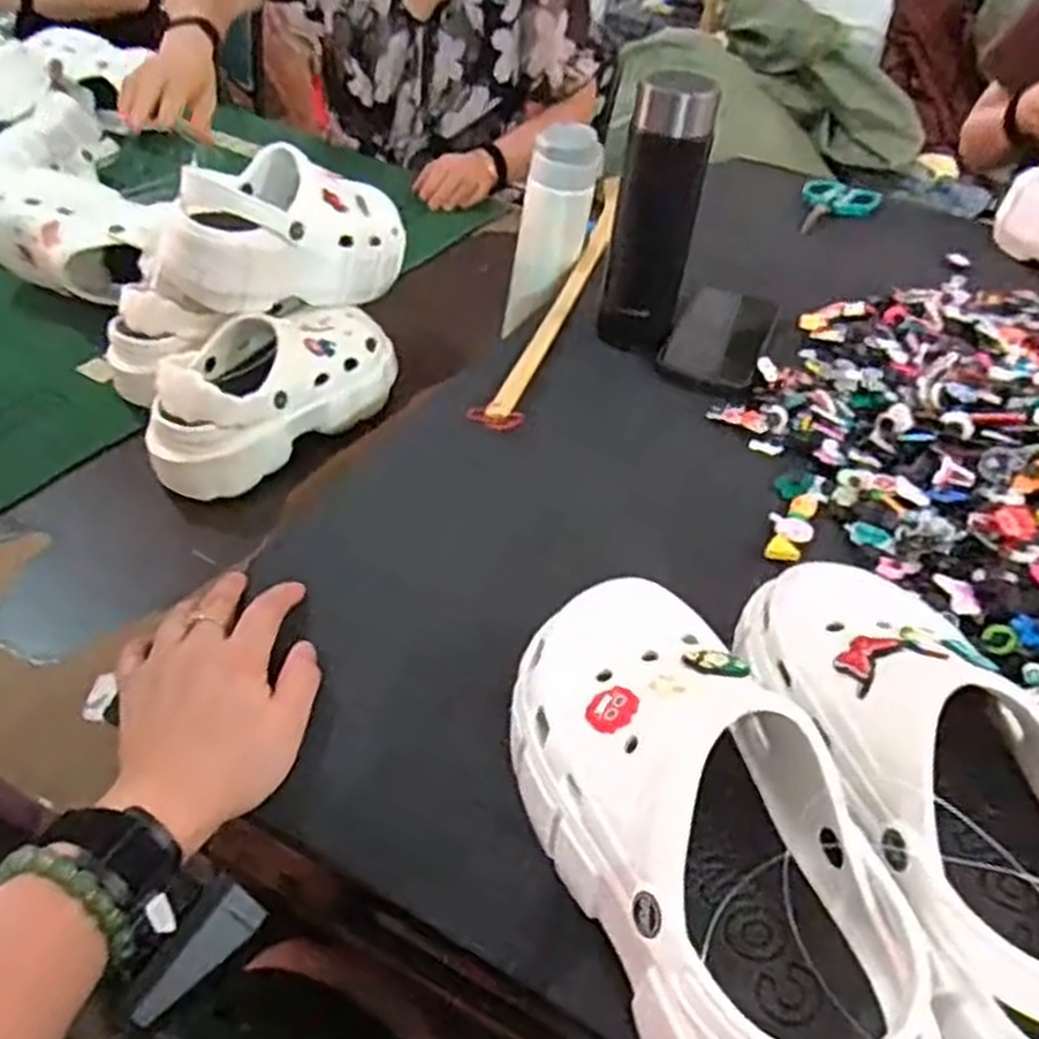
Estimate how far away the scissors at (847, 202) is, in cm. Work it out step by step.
Opposite edges: (801, 195), (884, 198)
Physical size across the line of sight ≈ 9.3 cm
Size in the image = √((884 - 801)² + (198 - 195)²) = 83 px
Focal length ≈ 910 px
Distance from the camera = focal length × physical size / size in the image = 910 × 9.3 / 83 = 102.0 cm
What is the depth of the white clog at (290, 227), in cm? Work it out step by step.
Opposite edges: (144, 251), (406, 234)
Physical size across the line of sight ≈ 24.3 cm
Size in the image = √((406 - 144)² + (251 - 234)²) = 263 px
Distance from the camera = focal length × physical size / size in the image = 910 × 24.3 / 263 = 84.1 cm
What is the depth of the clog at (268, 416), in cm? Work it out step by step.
Opposite edges: (150, 465), (380, 326)
Physical size across the line of sight ≈ 23.8 cm
Size in the image = √((380 - 150)² + (465 - 326)²) = 269 px
Distance from the camera = focal length × physical size / size in the image = 910 × 23.8 / 269 = 80.5 cm
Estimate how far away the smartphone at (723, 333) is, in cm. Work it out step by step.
Opposite edges: (735, 291), (698, 387)
Physical size across the line of sight ≈ 9.1 cm
Size in the image = √((735 - 698)² + (387 - 291)²) = 103 px
Distance from the camera = focal length × physical size / size in the image = 910 × 9.1 / 103 = 80.4 cm
